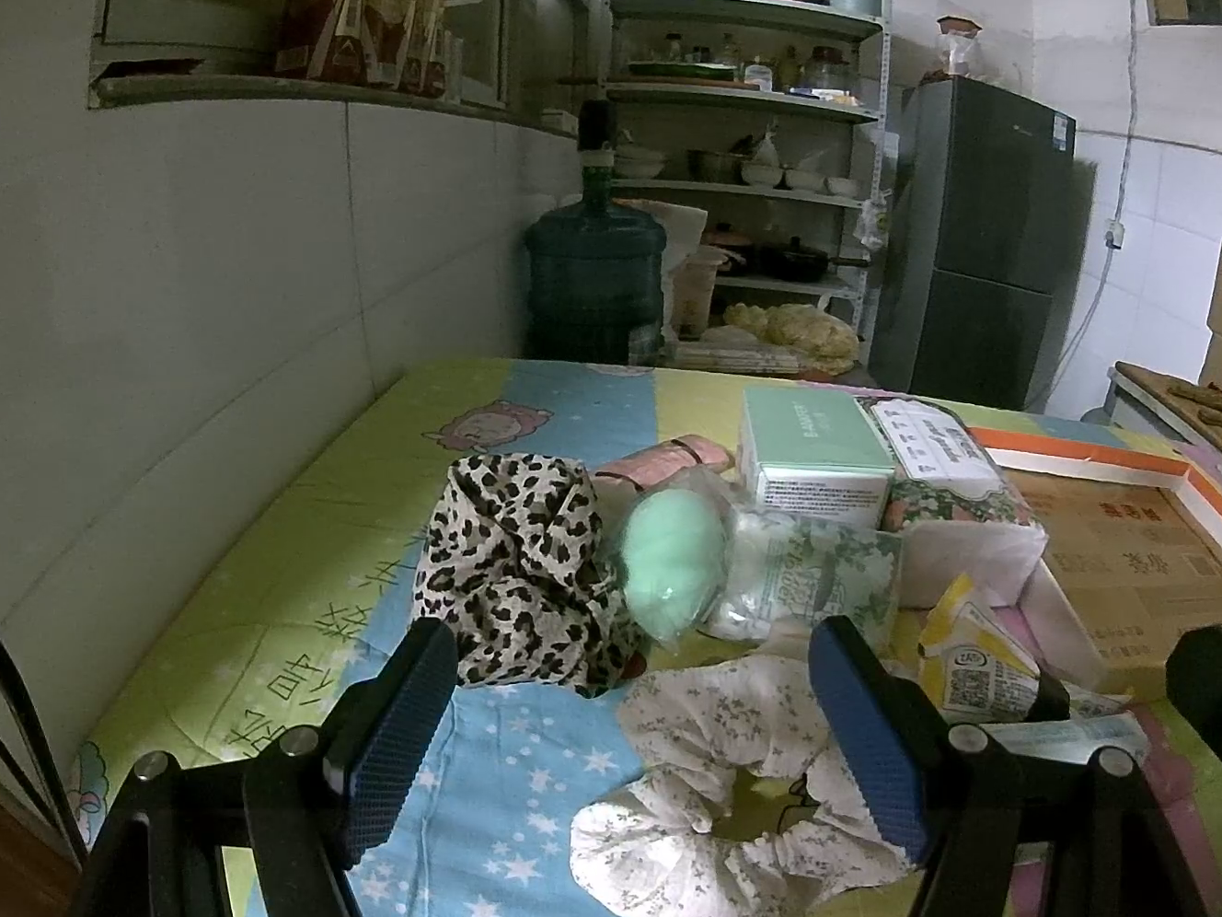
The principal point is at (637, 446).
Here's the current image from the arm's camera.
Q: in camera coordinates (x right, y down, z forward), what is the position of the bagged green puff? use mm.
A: (14, 33, 203)
